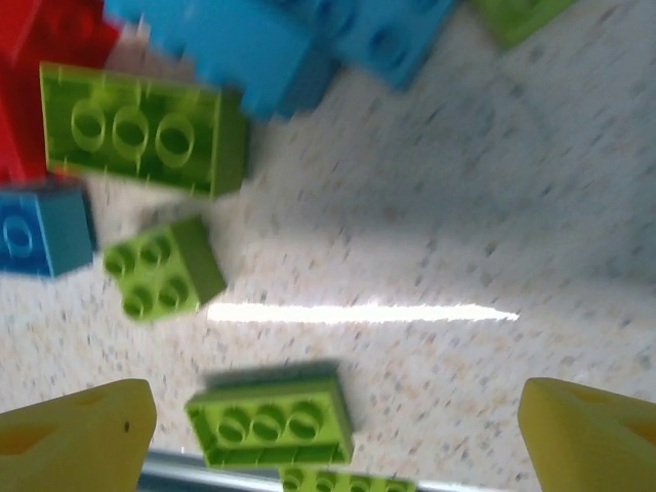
Q: Placing cropped thumbnails of the lime green brick at pixel (176, 135) and the blue brick at pixel (46, 240) side by side in their original left-to-right order, which would be at the left end, the lime green brick at pixel (176, 135) or the blue brick at pixel (46, 240)? Answer in JSON.
A: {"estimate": "the blue brick"}
Q: Scanning the image from right to left, is the blue brick at pixel (46, 240) passed before the lime green brick at pixel (176, 135)? Answer in JSON.
A: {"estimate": "no"}
Q: Compared with the blue brick at pixel (46, 240), does the lime green brick at pixel (176, 135) have more room between it and the photo's bottom edge? Answer in JSON.
A: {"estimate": "yes"}
